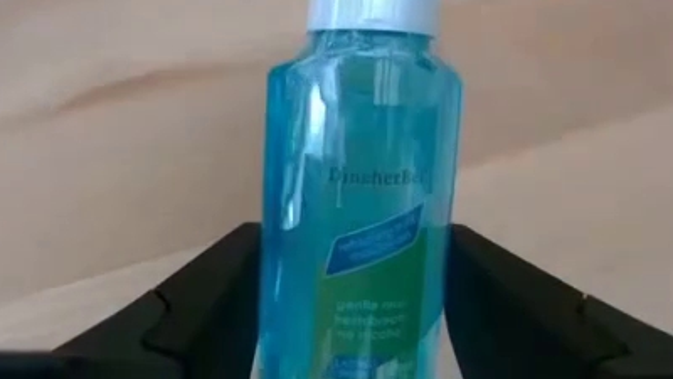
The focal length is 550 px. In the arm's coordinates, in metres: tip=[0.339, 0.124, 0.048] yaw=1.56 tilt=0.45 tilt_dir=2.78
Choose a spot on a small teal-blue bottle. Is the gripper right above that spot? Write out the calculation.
Small teal-blue bottle: at (359, 223)
Going straight down, the gripper lands at: (348, 247)
Offset right in the picture ~ -0.003 m
Offset up in the picture ~ 0.006 m
Picture right, in the arm's axes = (cos(yaw), sin(yaw)) = (cos(1.56), sin(1.56)) = (0.011, 1.000)
Picture up, in the arm's axes = (-sin(yaw), cos(yaw)) = (-1.000, 0.011)
Move = offset right * picture right + offset up * picture up = -0.003 * (0.011, 1.000) + 0.006 * (-1.000, 0.011) = (-0.006, -0.003) m
Target = tip + move = (0.339, 0.124) + (-0.006, -0.003) = (0.333, 0.121) m
Distance to move = sqrt((-0.006)**2 + (-0.003)**2) = 0.007 m
Lined up (within 0.02 m)? 0.007 < 0.02, so yes
